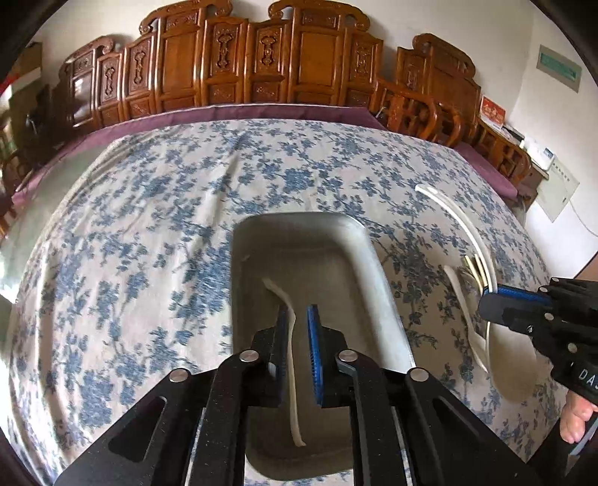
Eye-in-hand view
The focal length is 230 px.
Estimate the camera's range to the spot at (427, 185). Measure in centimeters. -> roughly 39.1 centimeters
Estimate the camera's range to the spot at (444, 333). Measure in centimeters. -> roughly 20.5 centimeters
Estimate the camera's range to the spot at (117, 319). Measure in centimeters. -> roughly 17.5 centimeters
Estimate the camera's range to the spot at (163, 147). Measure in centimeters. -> roughly 38.9 centimeters
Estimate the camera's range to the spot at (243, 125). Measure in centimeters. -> roughly 46.7 centimeters
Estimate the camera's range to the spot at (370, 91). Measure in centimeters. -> roughly 96.1 centimeters
